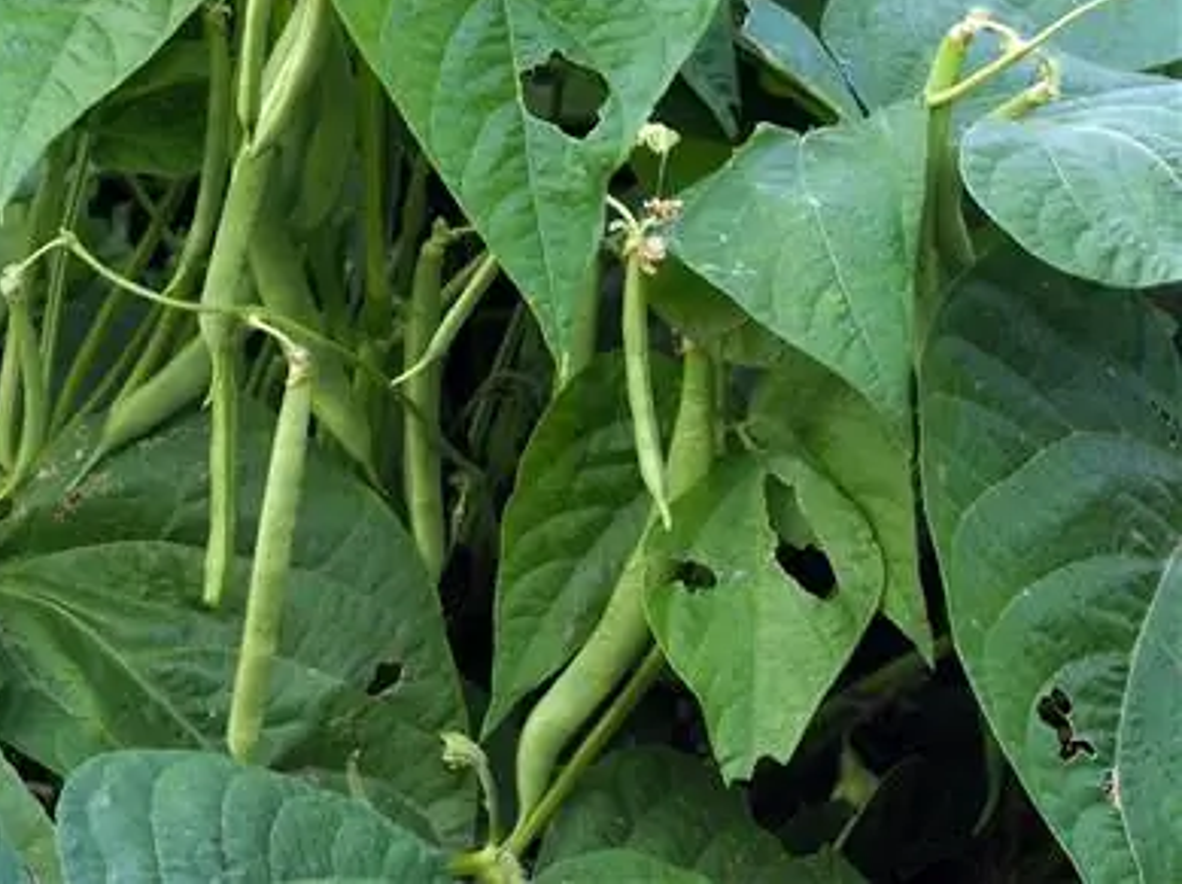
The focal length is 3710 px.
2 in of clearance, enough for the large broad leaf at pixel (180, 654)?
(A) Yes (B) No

B

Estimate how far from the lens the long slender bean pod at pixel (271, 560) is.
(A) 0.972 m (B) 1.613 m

A

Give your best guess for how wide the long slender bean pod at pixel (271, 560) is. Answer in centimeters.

1.0 cm

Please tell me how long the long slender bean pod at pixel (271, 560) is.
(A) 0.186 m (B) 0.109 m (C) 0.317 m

B

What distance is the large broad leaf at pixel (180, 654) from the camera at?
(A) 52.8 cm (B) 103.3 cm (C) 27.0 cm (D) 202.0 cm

B

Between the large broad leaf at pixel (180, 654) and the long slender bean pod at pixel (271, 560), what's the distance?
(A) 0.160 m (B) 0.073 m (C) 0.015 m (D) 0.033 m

B

